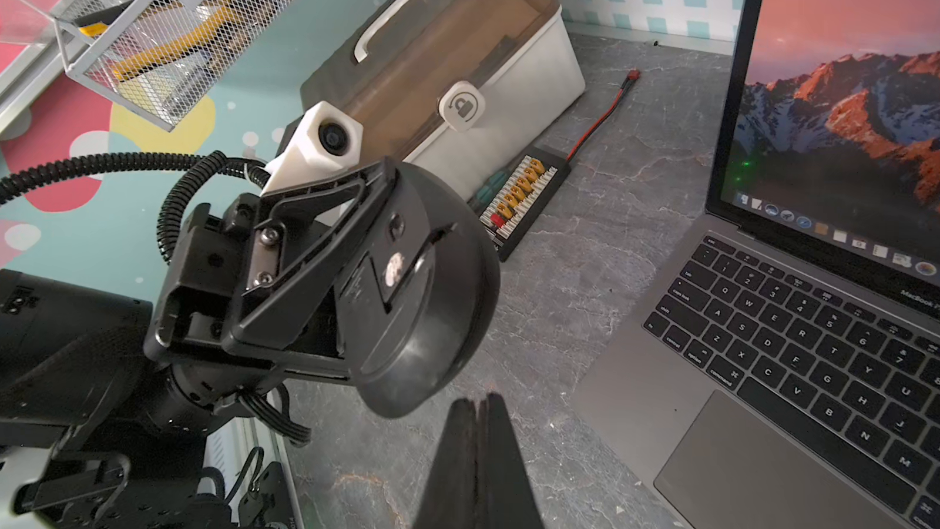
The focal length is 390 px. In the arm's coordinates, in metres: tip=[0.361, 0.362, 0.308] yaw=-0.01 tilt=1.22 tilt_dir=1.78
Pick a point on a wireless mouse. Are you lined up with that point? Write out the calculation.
Wireless mouse: pixel (427, 315)
Going straight down, the gripper lands at: (677, 522)
Error right in the image ≈ -0.006 m
Error up in the image ≈ 0.023 m
Image right, in the arm's axes = (cos(yaw), sin(yaw)) = (cos(-0.01), sin(-0.01)) = (1.000, -0.010)
Image up, in the arm's axes = (-sin(yaw), cos(yaw)) = (0.010, 1.000)
Move = error right × image right + error up × image up = -0.006 × (1.000, -0.010) + 0.023 × (0.010, 1.000) = (-0.006, 0.023) m
Goal = tip + move = (0.361, 0.362) + (-0.006, 0.023) = (0.355, 0.385) m
Length of the move = √((-0.006)² + 0.023²) = 0.024 m
Lined up (within 0.02 m)? 0.024 ≥ 0.02, so no
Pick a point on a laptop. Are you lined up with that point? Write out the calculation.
Laptop: pixel (836, 351)
Going straight down, the gripper lands at: (677, 522)
Error right in the image ≈ 0.137 m
Error up in the image ≈ 0.089 m
Image right, in the arm's axes = (cos(yaw), sin(yaw)) = (cos(-0.01), sin(-0.01)) = (1.000, -0.010)
Image up, in the arm's axes = (-sin(yaw), cos(yaw)) = (0.010, 1.000)
Move = error right × image right + error up × image up = 0.137 × (1.000, -0.010) + 0.089 × (0.010, 1.000) = (0.138, 0.088) m
Goal = tip + move = (0.361, 0.362) + (0.138, 0.088) = (0.499, 0.450) m
Length of the move = √(0.138² + 0.088²) = 0.164 m
Lined up (within 0.02 m)? 0.164 ≥ 0.02, so no
